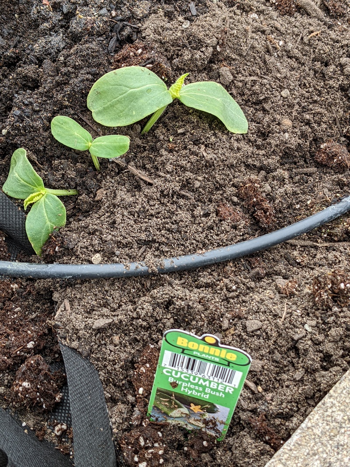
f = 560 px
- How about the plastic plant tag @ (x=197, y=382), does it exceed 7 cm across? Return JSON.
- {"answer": false}
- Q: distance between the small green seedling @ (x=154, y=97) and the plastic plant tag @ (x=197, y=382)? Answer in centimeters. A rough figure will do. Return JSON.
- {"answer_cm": 17}
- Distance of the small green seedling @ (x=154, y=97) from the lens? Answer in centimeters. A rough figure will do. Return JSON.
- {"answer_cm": 34}
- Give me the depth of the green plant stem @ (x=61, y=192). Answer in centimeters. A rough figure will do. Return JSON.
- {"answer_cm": 34}
